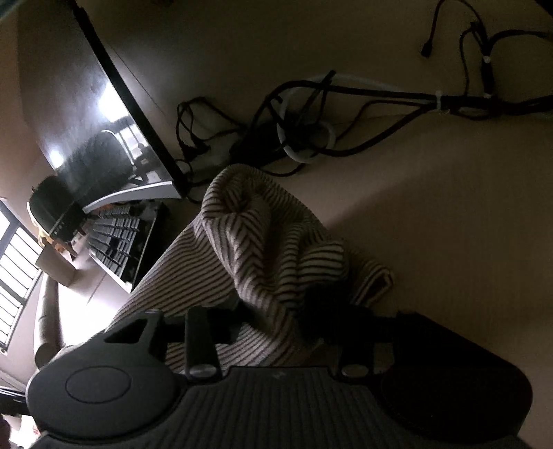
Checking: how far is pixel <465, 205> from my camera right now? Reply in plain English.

Around 15.2 cm.

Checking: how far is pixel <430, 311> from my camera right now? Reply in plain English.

Around 12.8 cm.

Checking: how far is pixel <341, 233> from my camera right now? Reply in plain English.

Around 19.9 cm.

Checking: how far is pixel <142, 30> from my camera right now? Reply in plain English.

Around 28.2 cm.

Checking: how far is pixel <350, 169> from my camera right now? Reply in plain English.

Around 23.7 cm.

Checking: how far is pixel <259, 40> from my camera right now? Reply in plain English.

Around 24.8 cm.

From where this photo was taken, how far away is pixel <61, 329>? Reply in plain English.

About 42.1 cm from the camera.

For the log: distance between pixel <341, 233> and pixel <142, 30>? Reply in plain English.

The distance is about 43.0 cm.

